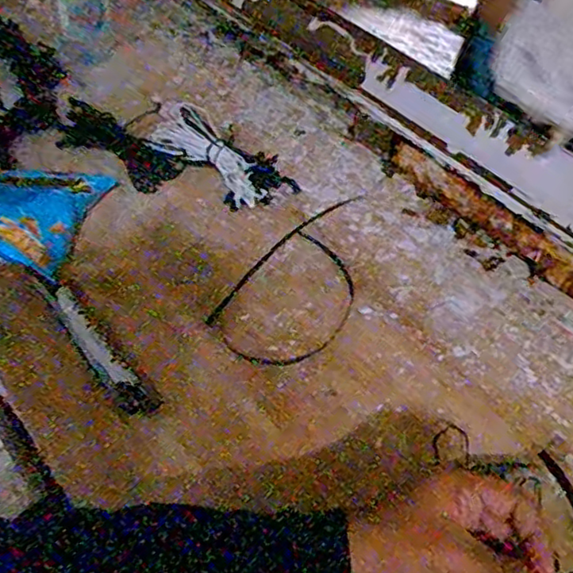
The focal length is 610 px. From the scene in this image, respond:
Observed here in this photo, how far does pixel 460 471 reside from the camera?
43.5cm

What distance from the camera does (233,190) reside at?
1.928 ft

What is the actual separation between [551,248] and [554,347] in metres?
0.093

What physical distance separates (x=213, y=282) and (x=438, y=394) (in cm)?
21.2

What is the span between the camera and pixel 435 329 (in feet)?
1.745

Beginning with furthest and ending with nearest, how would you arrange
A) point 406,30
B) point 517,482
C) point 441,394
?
point 406,30, point 441,394, point 517,482

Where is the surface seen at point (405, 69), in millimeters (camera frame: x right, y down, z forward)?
(131, -240, 671)

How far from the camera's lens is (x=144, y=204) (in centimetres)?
57.7

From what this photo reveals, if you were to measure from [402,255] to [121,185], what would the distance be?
28.9 cm

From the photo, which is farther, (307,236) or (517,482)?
(307,236)

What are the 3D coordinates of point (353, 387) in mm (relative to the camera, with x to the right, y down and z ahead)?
(53, 80, 480)

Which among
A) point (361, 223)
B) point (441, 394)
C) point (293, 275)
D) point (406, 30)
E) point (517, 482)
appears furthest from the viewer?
point (406, 30)

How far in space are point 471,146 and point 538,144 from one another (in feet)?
0.211

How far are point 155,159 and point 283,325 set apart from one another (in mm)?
233

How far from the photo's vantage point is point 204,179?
1.970ft

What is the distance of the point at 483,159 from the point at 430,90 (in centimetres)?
10.1

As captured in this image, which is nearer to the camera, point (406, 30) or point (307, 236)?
point (307, 236)

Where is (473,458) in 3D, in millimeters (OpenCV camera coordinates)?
(136, 125, 443)

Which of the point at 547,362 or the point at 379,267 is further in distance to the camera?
the point at 379,267

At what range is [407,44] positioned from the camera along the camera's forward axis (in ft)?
8.360

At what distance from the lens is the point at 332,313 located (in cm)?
53.0

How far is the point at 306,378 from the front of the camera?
0.483m

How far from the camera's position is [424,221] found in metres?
0.616
